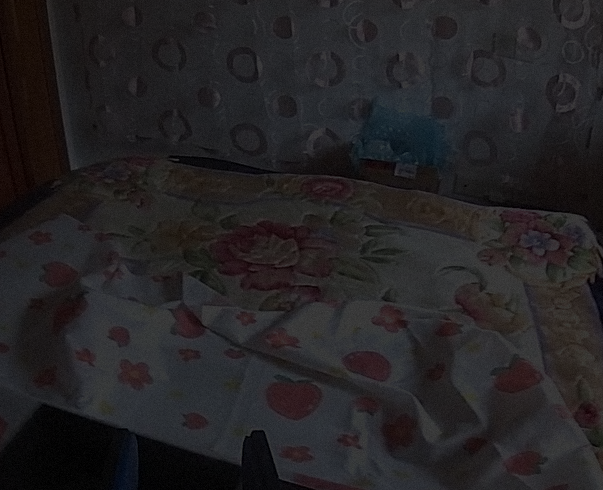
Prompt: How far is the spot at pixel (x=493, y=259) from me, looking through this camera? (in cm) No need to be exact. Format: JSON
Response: {"value_cm": 110}

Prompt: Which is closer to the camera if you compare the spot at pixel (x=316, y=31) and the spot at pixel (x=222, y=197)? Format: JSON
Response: {"value": "spot at pixel (x=222, y=197)"}

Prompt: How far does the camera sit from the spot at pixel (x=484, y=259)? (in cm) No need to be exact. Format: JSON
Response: {"value_cm": 110}

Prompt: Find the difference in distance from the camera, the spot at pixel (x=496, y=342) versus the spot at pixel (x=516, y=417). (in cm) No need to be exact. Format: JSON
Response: {"value_cm": 14}

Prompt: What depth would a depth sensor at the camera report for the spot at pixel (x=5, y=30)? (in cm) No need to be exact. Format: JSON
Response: {"value_cm": 105}

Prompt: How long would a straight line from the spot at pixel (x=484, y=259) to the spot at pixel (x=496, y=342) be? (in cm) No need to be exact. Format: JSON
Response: {"value_cm": 40}

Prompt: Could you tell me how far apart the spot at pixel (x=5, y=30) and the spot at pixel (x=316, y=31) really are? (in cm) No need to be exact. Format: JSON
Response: {"value_cm": 114}

